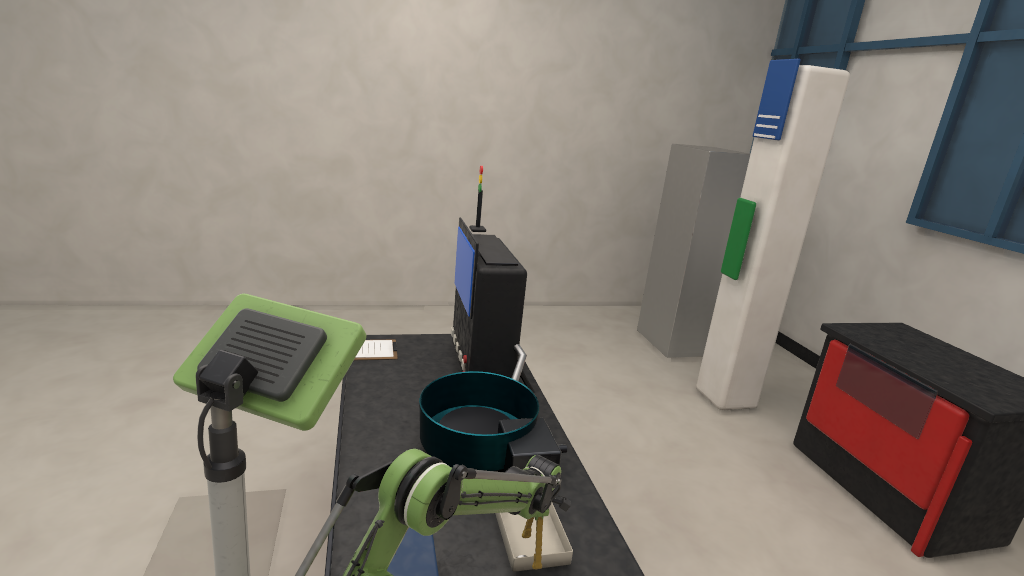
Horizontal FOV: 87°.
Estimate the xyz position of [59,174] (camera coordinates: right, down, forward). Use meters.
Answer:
(-3.608, -0.905, 4.347)

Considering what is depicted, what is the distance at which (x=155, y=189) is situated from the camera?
178.93 inches

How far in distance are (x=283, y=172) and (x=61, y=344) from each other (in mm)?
2085

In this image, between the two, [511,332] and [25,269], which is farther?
[25,269]

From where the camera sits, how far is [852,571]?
2.700m

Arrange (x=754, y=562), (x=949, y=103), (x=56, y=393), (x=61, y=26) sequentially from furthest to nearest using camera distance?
(x=61, y=26) → (x=949, y=103) → (x=56, y=393) → (x=754, y=562)

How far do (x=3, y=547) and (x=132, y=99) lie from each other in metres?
3.337

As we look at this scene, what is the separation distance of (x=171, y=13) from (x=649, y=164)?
4.301m

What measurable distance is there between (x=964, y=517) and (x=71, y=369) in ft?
17.840

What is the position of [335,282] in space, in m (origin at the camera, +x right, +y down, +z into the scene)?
(-1.675, -0.052, 5.172)

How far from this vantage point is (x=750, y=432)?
3818 millimetres

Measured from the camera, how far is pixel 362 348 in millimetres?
2751

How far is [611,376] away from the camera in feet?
14.475

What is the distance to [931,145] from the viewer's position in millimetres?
3958

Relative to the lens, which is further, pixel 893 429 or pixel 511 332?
pixel 893 429

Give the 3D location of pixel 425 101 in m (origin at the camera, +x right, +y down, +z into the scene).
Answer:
(-0.763, -1.646, 4.811)

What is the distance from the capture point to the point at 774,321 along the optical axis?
386.7 centimetres

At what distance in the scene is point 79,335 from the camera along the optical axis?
420.5cm

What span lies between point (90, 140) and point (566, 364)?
13.799 ft

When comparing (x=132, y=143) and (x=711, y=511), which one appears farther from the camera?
(x=132, y=143)

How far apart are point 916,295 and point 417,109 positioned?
4.246 m

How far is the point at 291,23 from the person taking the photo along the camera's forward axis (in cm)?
437.0

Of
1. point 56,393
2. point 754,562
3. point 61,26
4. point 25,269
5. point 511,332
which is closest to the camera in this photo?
point 511,332
